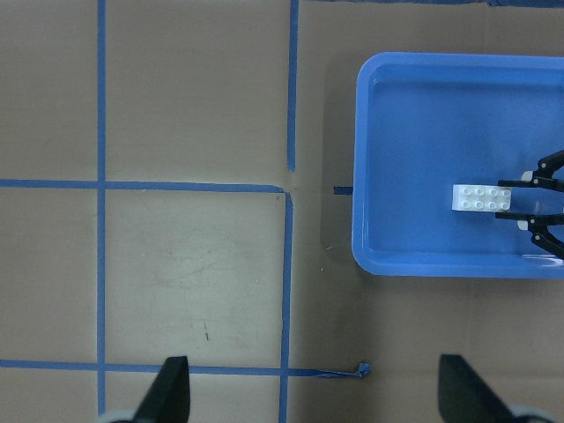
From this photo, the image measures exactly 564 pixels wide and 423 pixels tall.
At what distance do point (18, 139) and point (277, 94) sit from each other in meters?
0.336

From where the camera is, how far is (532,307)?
531 mm

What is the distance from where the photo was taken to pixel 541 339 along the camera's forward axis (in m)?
0.534

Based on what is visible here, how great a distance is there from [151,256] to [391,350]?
13.25 inches

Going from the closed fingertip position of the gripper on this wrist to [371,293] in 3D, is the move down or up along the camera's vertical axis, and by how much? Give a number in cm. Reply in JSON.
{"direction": "down", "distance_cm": 4.7}

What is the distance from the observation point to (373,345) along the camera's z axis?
21.07 inches

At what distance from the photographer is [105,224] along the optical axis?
20.76 inches

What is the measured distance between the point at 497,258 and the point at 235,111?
0.381 metres

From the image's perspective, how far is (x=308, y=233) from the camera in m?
0.527

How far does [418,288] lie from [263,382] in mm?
238

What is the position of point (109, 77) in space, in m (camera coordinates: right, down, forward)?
(-0.220, -0.172, 0.516)

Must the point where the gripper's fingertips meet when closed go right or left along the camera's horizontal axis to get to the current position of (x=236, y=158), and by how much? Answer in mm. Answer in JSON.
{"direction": "left", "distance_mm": 73}

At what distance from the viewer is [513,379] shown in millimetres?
537

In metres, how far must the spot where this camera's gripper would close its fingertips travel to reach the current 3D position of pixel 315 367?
0.405

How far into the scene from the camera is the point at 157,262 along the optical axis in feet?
1.739

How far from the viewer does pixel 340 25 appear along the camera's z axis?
1.675ft

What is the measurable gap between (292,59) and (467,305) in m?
0.388

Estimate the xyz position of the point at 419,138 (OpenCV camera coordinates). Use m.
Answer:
(0.171, -0.094, 0.518)

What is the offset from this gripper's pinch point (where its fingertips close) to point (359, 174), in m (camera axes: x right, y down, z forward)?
(0.077, -0.103, 0.330)

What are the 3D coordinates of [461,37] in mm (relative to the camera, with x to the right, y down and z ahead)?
(222, -220, 511)

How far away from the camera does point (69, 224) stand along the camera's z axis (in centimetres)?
52.7

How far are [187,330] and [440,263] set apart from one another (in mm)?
333
